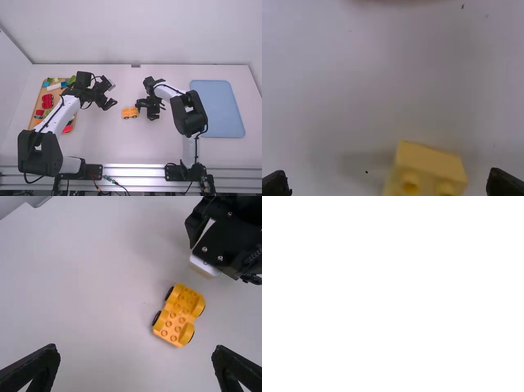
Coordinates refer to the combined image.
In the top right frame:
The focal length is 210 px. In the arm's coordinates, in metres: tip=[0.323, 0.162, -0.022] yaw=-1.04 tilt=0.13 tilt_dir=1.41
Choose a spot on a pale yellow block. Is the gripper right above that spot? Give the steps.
Pale yellow block: pixel (423, 186)
Spot straight below the gripper: (387, 181)
Gap right in the picture ≈ 0.016 m
Gap up in the picture ≈ 0.002 m
Picture right, in the arm's axes = (cos(yaw), sin(yaw)) = (cos(-1.04), sin(-1.04)) = (0.506, -0.862)
Picture up, in the arm's axes = (-sin(yaw), cos(yaw)) = (0.862, 0.506)
Move = gap right · picture right + gap up · picture up = 0.016 · (0.506, -0.862) + 0.002 · (0.862, 0.506) = (0.010, -0.013) m
Target = tip + move = (0.323, 0.162) + (0.010, -0.013) = (0.333, 0.149) m
Distance to move = √(0.010² + (-0.013)²) = 0.016 m
Lined up (within 0.02 m)? 0.016 < 0.02, so yes
